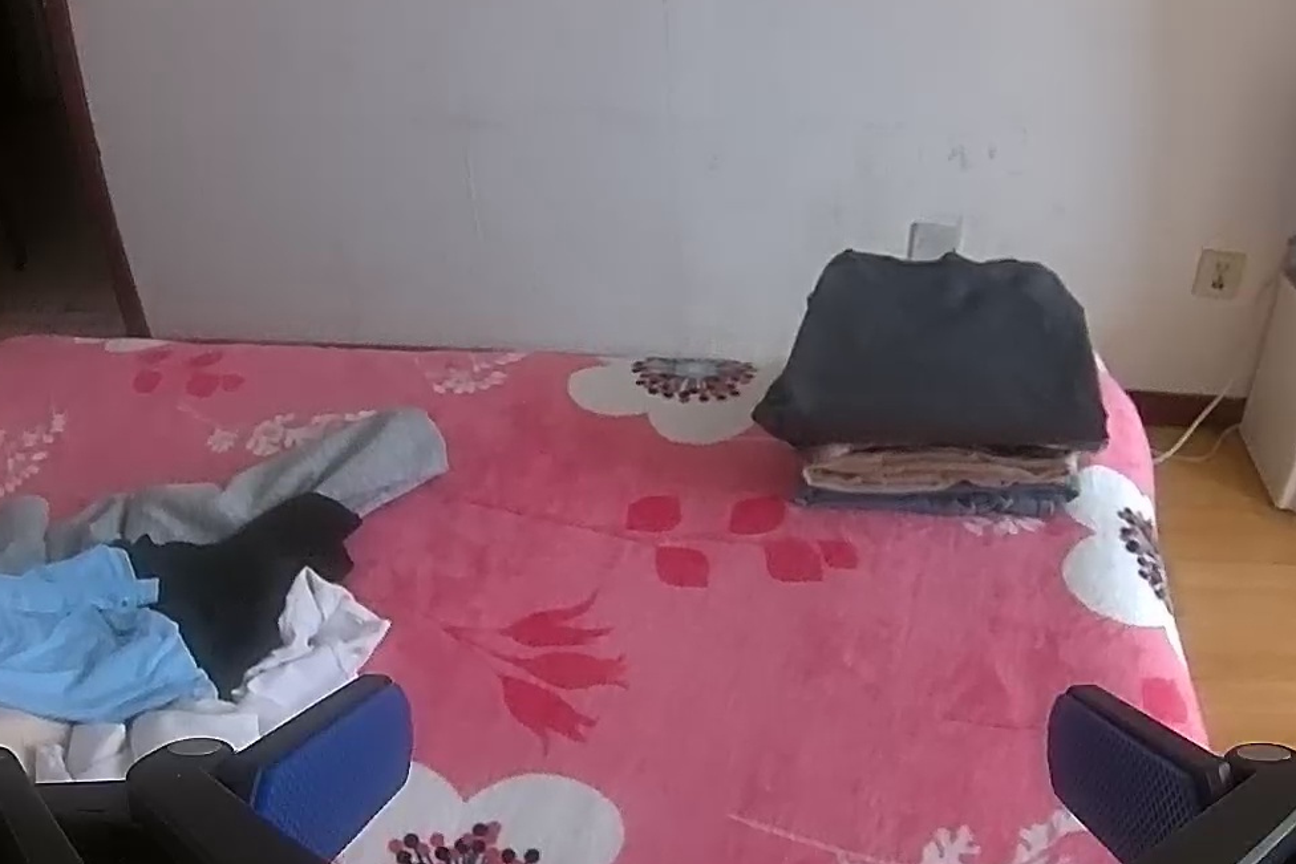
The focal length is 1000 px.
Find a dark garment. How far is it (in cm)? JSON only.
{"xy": [912, 353], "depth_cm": 77.4}
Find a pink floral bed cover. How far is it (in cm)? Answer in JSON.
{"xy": [713, 718], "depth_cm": 63.9}
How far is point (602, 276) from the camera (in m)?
1.71
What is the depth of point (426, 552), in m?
0.77
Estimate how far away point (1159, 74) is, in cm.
133.8
